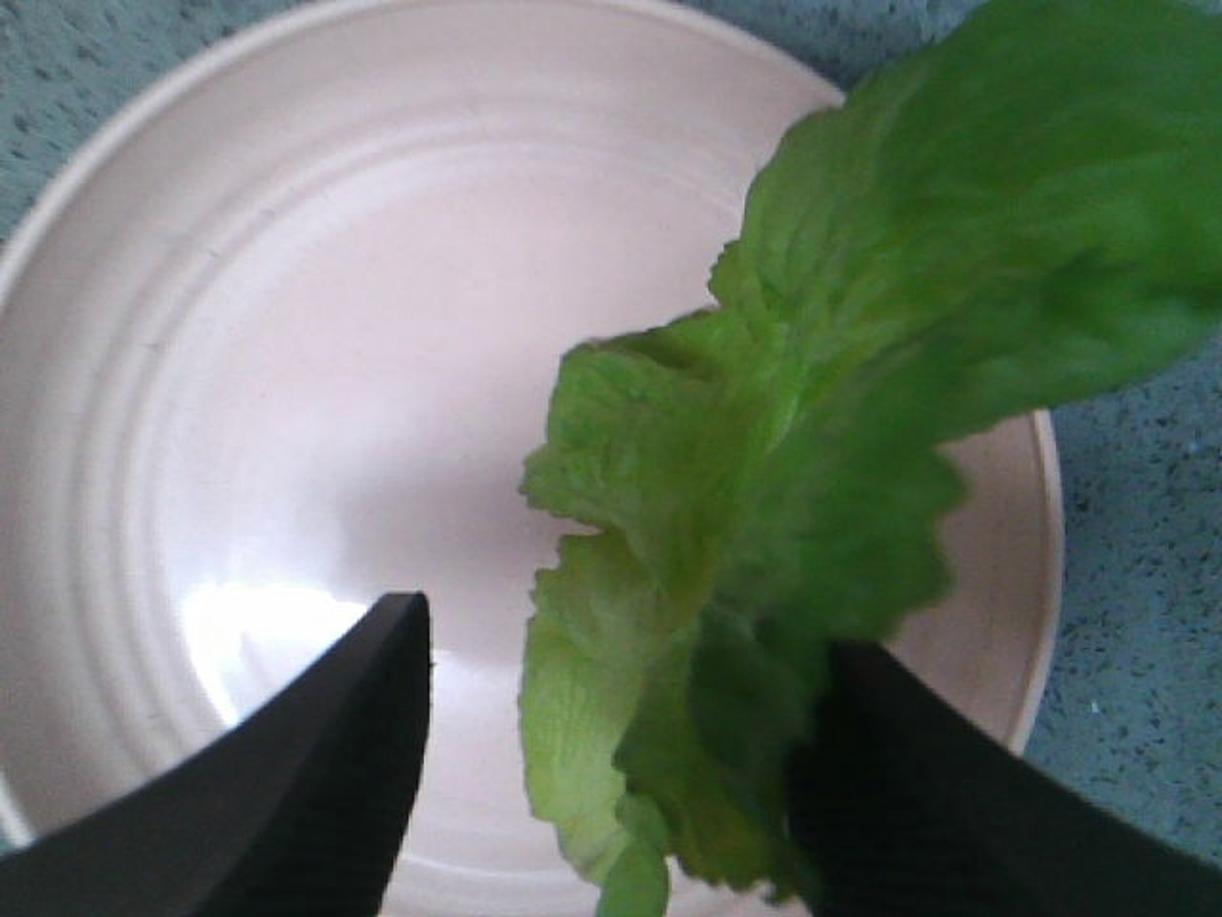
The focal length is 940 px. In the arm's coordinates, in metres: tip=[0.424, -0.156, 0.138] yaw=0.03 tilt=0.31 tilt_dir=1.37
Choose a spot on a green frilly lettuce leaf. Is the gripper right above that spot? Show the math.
Green frilly lettuce leaf: at (982, 243)
Going straight down, the gripper lands at: (582, 573)
Error right in the picture ≈ 0.037 m
Error up in the picture ≈ 0.052 m
Picture right, in the arm's axes = (cos(yaw), sin(yaw)) = (cos(0.03), sin(0.03)) = (1.000, 0.030)
Picture up, in the arm's axes = (-sin(yaw), cos(yaw)) = (-0.030, 1.000)
Move = error right × picture right + error up × picture up = 0.037 × (1.000, 0.030) + 0.052 × (-0.030, 1.000) = (0.035, 0.053) m
New position = tip + move = (0.424, -0.156) + (0.035, 0.053) = (0.459, -0.103) m
Distance to move = √(0.035² + 0.053²) = 0.064 m
Lined up (within 0.02 m)? 0.064 ≥ 0.02, so no
